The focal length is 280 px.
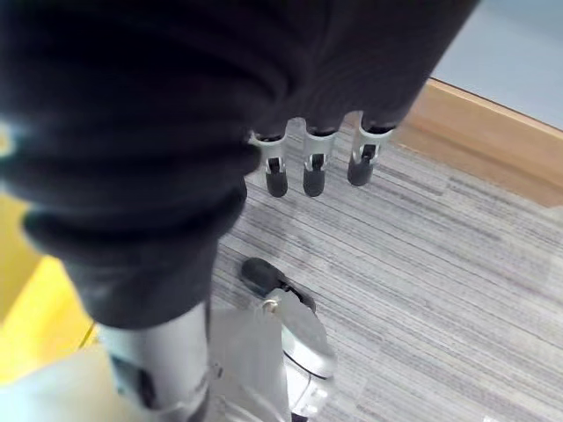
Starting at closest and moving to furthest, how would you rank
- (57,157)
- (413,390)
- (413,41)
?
(57,157) → (413,41) → (413,390)

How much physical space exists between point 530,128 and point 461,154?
0.120 metres

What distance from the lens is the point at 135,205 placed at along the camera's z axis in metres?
0.056

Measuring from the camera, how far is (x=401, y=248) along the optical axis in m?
0.575

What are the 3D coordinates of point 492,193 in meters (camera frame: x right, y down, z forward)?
(0.476, -0.069, 0.590)

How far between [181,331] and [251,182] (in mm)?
547

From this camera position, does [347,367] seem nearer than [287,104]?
No

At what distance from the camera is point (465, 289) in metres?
0.556

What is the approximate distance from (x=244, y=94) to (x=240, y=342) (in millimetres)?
168

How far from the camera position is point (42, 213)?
0.181ft

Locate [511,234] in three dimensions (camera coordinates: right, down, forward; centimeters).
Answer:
(50.0, 1.6, 57.0)

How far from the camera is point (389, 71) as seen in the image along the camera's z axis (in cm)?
8.1

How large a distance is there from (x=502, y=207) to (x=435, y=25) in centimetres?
68.6

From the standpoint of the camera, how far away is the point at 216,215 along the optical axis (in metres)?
0.070

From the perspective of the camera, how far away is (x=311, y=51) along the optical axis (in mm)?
66

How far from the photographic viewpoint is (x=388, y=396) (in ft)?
1.756

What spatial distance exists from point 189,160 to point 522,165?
2.207 feet

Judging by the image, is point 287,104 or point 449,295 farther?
point 449,295

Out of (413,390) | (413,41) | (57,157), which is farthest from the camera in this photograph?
(413,390)

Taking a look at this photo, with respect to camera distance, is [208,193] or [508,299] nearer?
[208,193]

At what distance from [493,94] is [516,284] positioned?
0.385m

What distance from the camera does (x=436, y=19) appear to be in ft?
0.217

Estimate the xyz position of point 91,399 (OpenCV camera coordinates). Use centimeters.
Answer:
(-5.8, 5.7, 9.4)
